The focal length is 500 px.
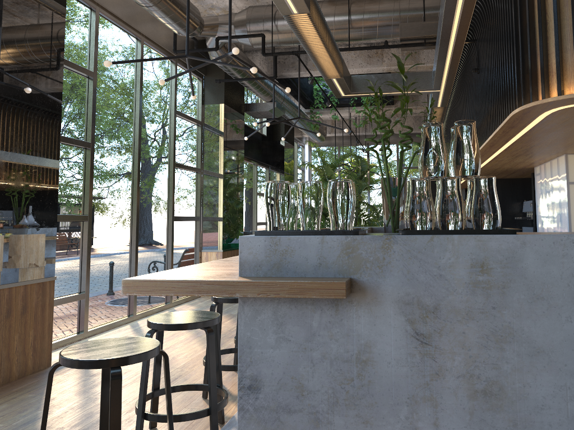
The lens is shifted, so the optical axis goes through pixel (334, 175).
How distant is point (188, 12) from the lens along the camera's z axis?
4883 mm

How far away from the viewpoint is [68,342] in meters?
5.15

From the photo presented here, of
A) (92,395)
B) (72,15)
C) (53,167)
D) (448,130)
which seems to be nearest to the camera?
(92,395)

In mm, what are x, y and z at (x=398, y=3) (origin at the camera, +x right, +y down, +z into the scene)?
(763, -2071, 5981)

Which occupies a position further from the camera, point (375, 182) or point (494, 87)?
point (375, 182)

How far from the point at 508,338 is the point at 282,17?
5.32 meters

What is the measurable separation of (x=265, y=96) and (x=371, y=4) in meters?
3.52

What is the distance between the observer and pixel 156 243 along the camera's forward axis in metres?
7.06

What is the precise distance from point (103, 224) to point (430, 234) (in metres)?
5.14

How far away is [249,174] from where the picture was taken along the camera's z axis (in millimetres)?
11096

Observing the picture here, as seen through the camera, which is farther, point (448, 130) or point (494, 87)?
point (448, 130)

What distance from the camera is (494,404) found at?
167 centimetres

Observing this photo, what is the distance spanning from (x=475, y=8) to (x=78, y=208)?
15.7ft

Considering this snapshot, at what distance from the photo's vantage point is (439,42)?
9.91ft

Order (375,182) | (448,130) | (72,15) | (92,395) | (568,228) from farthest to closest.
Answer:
(375,182) > (448,130) > (568,228) > (72,15) > (92,395)

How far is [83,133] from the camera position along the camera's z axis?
5556 mm

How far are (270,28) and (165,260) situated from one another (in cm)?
367

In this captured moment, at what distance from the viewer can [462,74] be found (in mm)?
7286

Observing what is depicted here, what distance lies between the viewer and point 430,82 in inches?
159

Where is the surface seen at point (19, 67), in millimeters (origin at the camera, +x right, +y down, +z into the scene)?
(-2602, -892, 4114)

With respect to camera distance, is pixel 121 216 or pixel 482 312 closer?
pixel 482 312

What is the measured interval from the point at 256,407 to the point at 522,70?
2919 millimetres

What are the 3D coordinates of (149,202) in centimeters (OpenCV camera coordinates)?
(-257, 39, 692)
